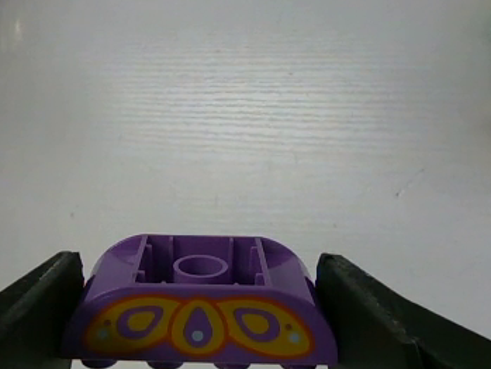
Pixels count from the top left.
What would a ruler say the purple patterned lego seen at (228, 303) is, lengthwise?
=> Estimated 52 millimetres.
